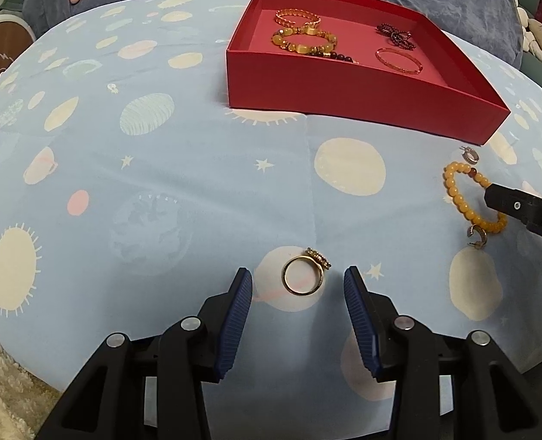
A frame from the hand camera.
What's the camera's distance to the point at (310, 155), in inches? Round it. The point at (310, 155) sits about 7 in away.
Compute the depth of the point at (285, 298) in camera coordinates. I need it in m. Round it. Maybe 0.13 m.
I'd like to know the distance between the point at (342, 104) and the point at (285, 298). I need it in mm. I'd say 137 mm.
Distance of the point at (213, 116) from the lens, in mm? Its depth is about 177 mm.
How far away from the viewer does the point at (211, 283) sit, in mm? Close to 127 mm.
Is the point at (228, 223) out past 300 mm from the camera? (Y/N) N
